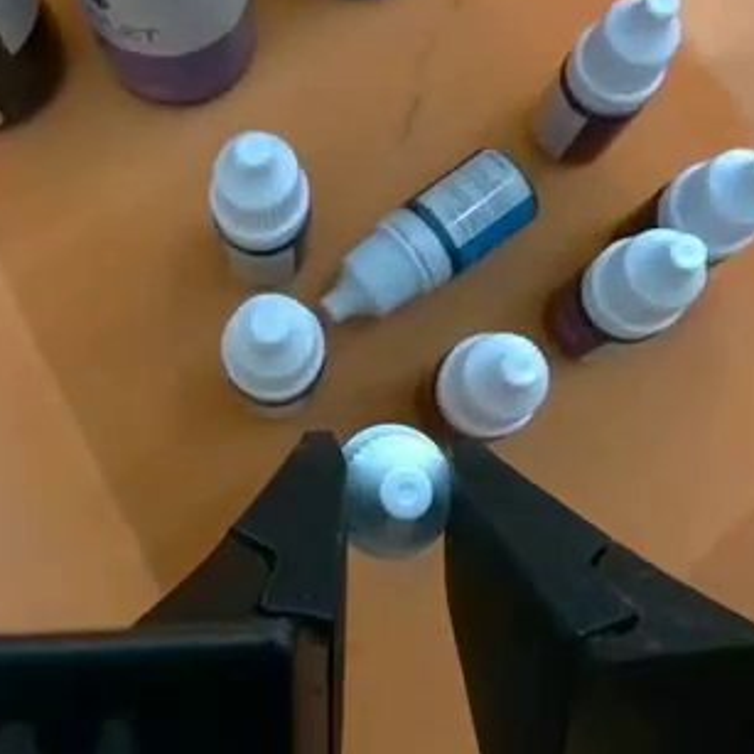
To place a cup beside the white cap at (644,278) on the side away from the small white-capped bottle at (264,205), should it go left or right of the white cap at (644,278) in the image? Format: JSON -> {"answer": "right"}
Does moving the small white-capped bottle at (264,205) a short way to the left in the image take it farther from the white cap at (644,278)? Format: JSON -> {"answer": "yes"}
